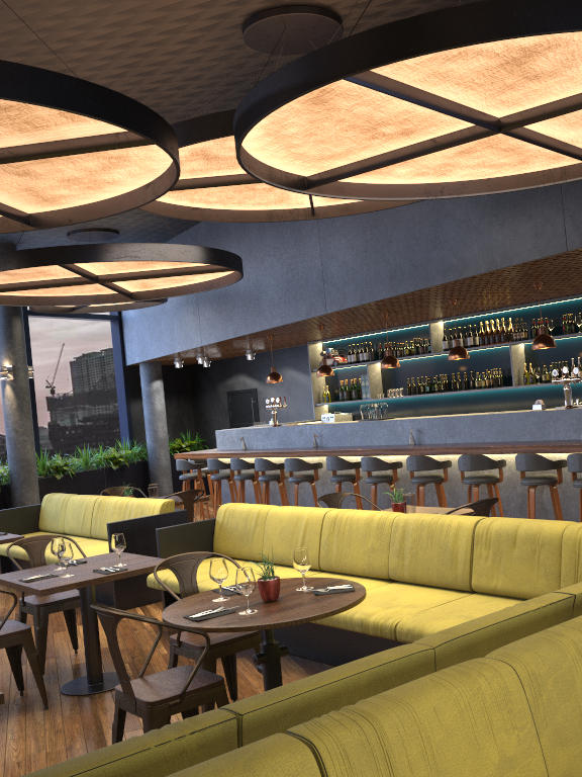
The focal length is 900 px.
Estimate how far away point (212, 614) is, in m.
4.247
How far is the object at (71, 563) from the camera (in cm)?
617.6
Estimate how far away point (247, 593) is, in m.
4.176
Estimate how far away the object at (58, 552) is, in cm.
600.4
